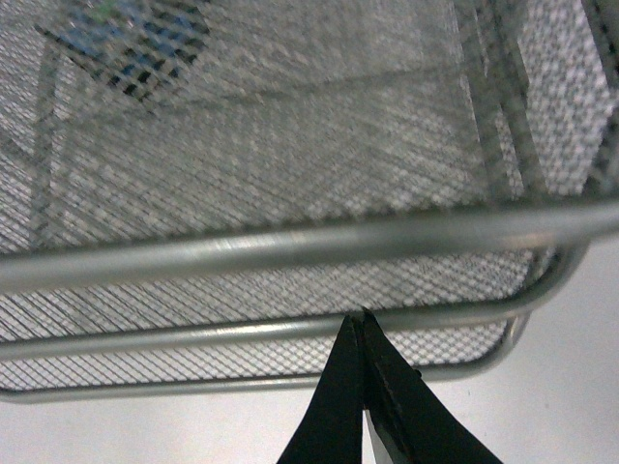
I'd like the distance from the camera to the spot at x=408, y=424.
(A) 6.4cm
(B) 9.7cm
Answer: A
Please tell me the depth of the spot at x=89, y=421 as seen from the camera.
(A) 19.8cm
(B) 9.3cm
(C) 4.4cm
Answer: A
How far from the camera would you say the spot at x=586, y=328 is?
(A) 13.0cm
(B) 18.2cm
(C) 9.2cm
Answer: B
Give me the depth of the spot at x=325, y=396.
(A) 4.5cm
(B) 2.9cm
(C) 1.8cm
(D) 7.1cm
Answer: D
